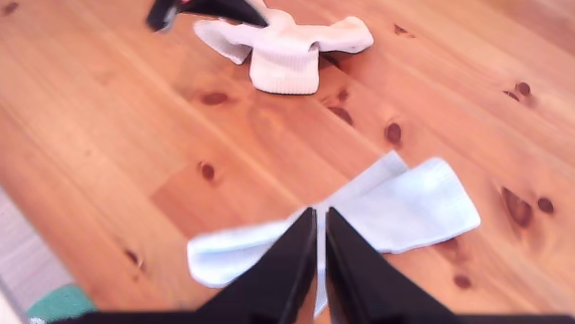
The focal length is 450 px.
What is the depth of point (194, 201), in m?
0.411
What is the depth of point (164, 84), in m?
0.477
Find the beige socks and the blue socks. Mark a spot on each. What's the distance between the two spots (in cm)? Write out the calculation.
Beige socks: pixel (287, 51), depth ≈ 44.8 cm
Blue socks: pixel (407, 204), depth ≈ 39.8 cm
Gap across the image ≈ 18.0 cm
Depth gap = 44.8 - 39.8 = 5.0 cm
Straight-line distance = √(gap across the image² + depth gap²) = √(18.0² + 5.0²) = 18.7 cm
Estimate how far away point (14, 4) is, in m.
0.533
